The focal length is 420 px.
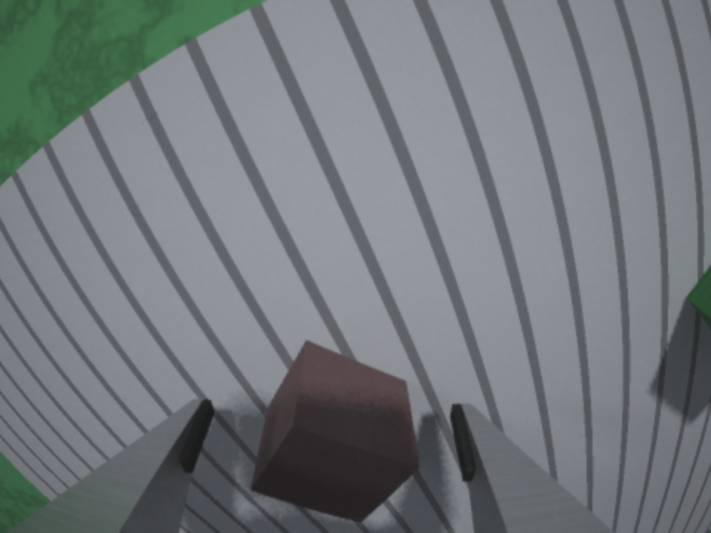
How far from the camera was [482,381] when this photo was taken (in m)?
0.13

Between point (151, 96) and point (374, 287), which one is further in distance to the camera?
point (374, 287)

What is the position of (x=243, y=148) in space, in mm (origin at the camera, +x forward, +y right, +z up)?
(97, -28, 29)

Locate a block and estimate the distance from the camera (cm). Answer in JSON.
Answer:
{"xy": [336, 437], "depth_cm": 9.2}

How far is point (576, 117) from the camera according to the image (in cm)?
9.3

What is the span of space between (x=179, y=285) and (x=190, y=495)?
109 mm

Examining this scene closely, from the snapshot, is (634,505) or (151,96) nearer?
(151,96)

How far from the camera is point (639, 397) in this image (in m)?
0.14

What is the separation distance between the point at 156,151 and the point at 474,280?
0.304 ft

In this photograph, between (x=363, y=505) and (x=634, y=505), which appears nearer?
(x=363, y=505)

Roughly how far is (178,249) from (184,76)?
47mm

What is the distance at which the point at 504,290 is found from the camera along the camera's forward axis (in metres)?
0.12

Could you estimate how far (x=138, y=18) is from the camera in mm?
82

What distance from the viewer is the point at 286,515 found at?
0.16m

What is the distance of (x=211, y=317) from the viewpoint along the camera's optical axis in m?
0.12

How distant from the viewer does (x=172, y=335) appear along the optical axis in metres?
0.12

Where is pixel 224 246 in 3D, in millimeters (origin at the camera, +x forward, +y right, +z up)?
(108, -35, 5)

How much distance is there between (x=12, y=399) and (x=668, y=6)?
0.28 meters
